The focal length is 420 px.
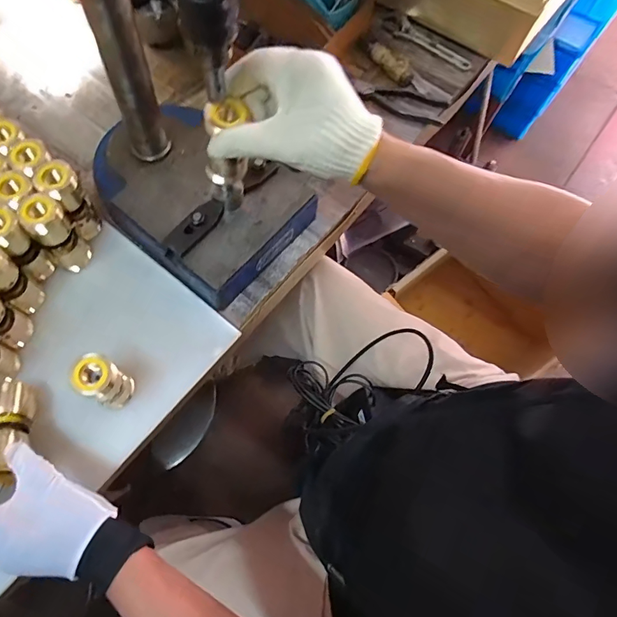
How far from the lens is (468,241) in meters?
0.422

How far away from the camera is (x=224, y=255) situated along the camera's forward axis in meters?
0.454

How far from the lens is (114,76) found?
0.401m

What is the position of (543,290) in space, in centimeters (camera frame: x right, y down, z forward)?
(22.3, -1.3, 43.7)

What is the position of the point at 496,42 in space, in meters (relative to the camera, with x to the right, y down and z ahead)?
(0.252, -0.361, 0.650)

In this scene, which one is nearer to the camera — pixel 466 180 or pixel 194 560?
pixel 466 180

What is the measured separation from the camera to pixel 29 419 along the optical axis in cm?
37.0

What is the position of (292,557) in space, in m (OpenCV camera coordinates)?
(-0.024, 0.357, 0.566)

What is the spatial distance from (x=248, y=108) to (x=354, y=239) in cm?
84.7

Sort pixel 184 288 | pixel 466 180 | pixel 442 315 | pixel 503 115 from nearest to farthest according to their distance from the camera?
pixel 466 180, pixel 184 288, pixel 442 315, pixel 503 115

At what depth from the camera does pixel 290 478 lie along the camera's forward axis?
1.102 m

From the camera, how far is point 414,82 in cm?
63.8

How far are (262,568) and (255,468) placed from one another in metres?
0.576

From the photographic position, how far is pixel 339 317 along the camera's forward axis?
65.9 cm

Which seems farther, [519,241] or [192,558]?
[192,558]

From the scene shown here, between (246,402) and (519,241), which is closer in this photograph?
(519,241)

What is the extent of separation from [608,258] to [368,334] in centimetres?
31.2

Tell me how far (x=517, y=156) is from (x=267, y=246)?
4.694ft

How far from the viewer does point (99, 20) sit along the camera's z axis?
0.357m

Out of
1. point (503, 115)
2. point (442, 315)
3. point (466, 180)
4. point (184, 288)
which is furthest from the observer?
point (503, 115)

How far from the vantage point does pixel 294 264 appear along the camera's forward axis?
1.688 ft

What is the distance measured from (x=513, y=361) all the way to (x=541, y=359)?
57 mm

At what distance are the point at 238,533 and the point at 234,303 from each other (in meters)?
0.343
